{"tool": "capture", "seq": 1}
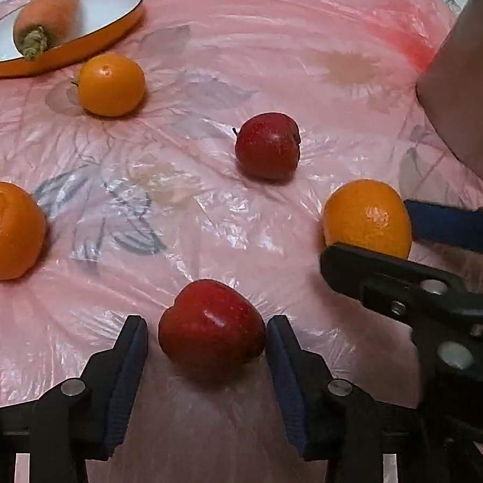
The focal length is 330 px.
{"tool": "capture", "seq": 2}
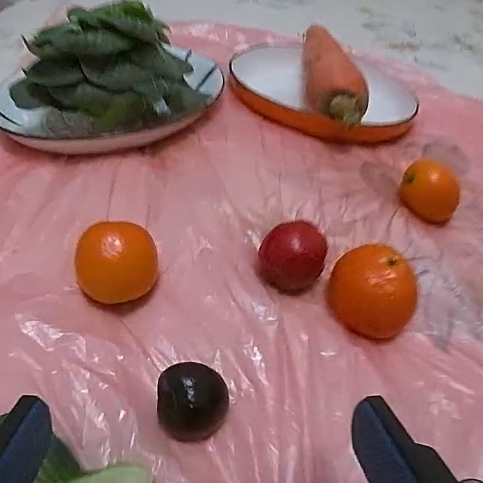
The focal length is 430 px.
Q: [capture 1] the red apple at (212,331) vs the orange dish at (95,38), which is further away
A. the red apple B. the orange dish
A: B. the orange dish
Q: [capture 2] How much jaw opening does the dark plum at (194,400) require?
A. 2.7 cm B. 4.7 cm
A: A. 2.7 cm
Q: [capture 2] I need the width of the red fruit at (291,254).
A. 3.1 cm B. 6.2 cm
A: A. 3.1 cm
